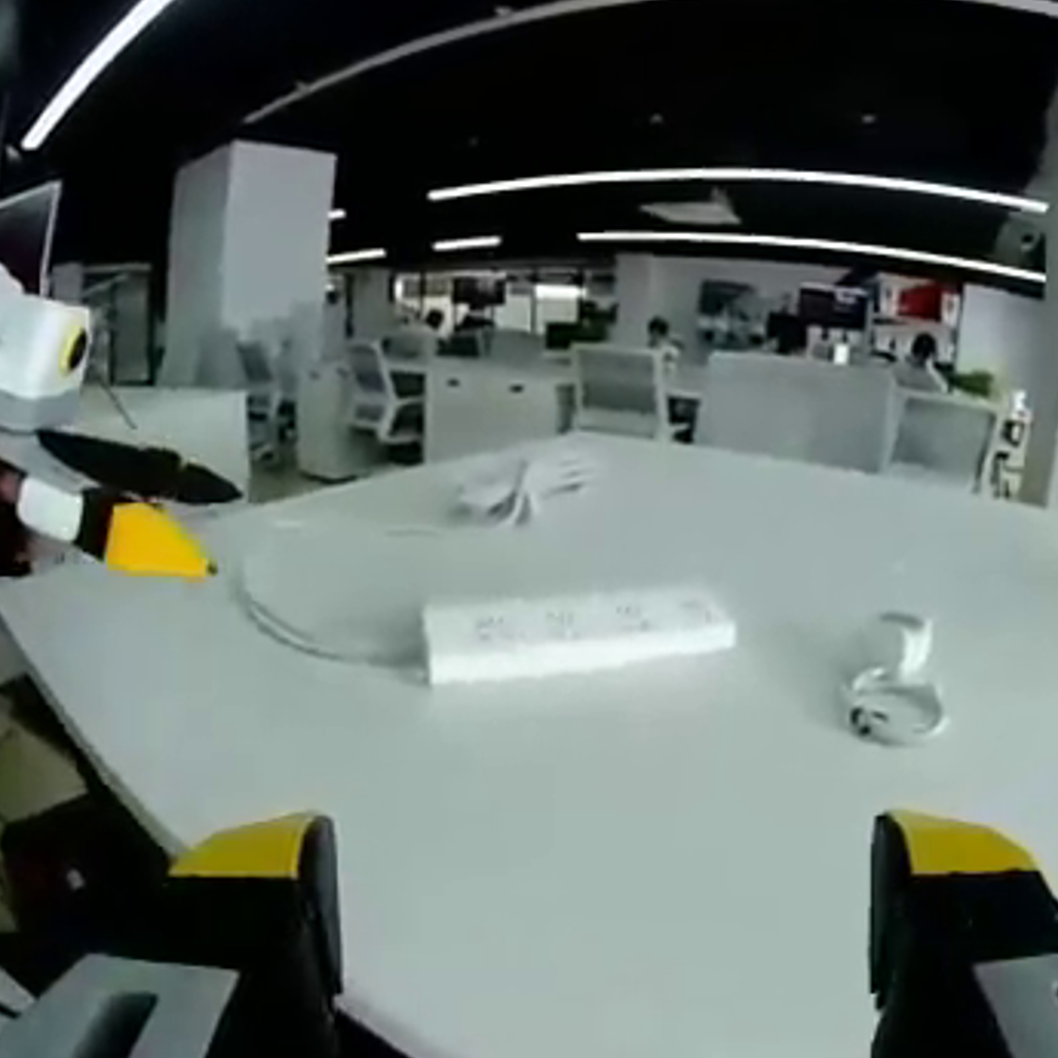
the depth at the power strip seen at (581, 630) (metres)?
Roughly 0.399 metres from the viewpoint.
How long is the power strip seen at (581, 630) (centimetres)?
It's about 19.6 centimetres long.
